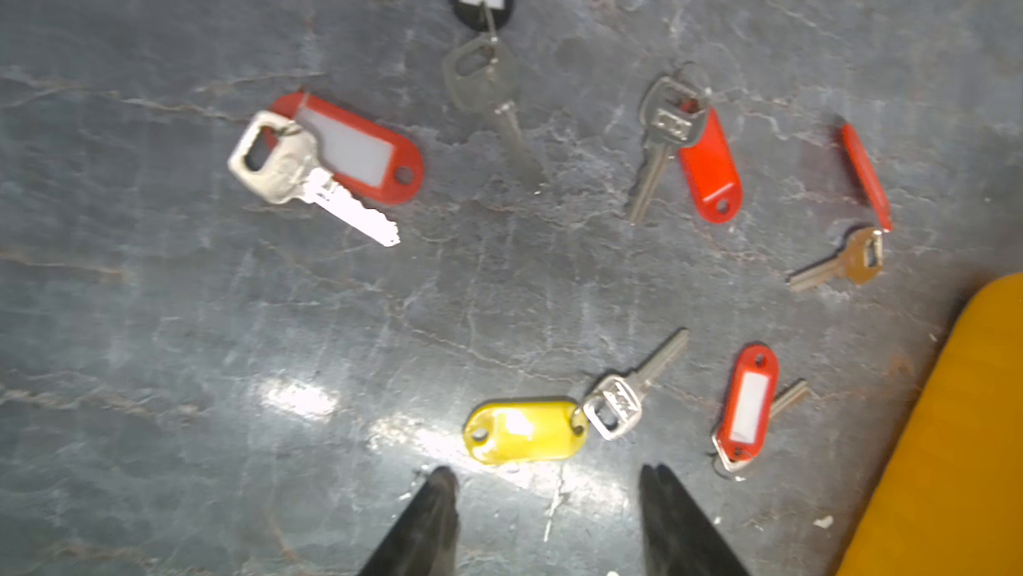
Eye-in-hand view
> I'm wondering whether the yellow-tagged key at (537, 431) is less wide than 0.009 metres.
Nope.
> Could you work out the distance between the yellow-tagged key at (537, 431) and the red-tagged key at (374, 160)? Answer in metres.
0.111
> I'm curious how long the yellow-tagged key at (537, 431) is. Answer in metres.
0.049
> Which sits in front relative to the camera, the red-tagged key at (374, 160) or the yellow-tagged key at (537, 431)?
red-tagged key
